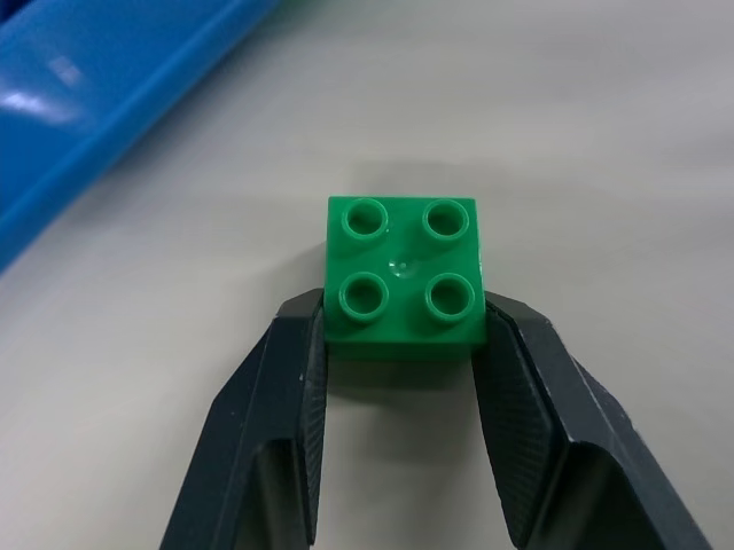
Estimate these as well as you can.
the four-stud green block at [400, 279] to the spot at pixel [365, 180] straight line (centimeters) = 3.5
farther of the spot at pixel [344, 274] and the spot at pixel [365, 180] = spot at pixel [365, 180]
the spot at pixel [345, 232] distance to camera (centimeters) = 9.2
